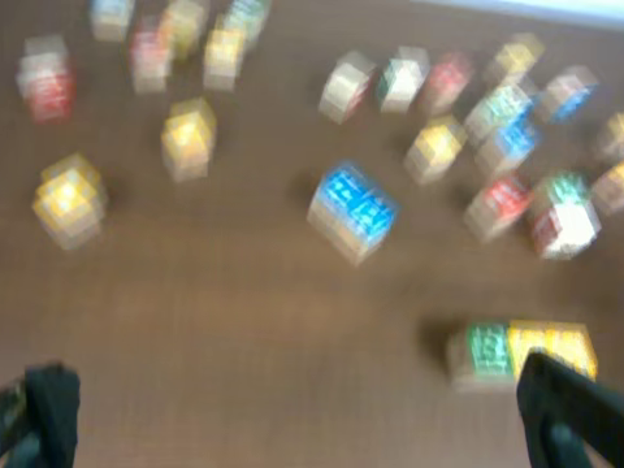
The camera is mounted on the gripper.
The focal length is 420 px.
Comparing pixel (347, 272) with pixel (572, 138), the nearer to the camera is pixel (347, 272).
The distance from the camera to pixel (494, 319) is 34.5 cm.
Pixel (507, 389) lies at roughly 31.6 cm from the camera.
